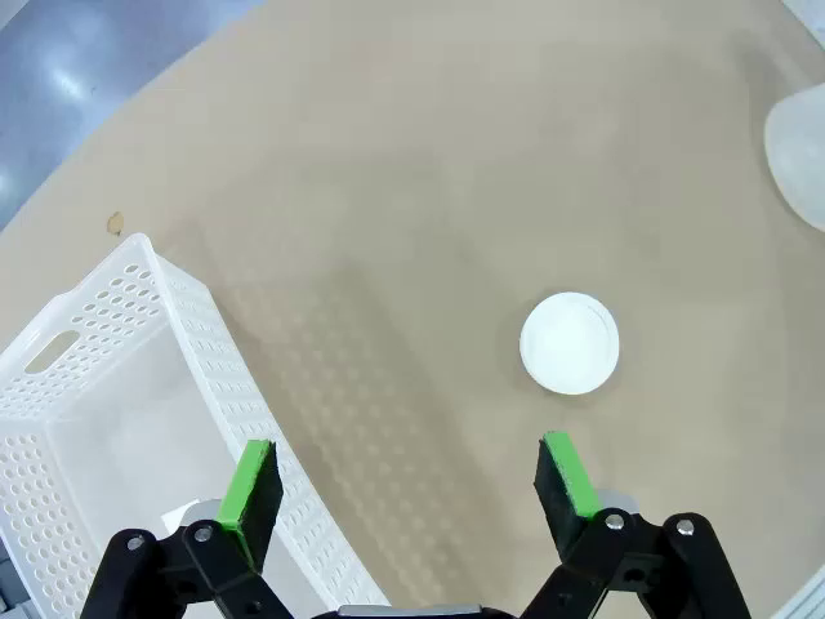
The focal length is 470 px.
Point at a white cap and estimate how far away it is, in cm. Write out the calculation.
Position in the image: (567, 342)
Edges: (569, 292), (569, 395)
Size in pixels = 395 − 292 = 103 px
Actual size ≈ 5.6 cm
Distance = focal length × actual size ÷ size in pixels = 470 × 5.6 ÷ 103 = 25.6 cm
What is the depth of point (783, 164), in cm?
23.4
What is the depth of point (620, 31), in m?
0.273
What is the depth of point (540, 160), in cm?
26.5
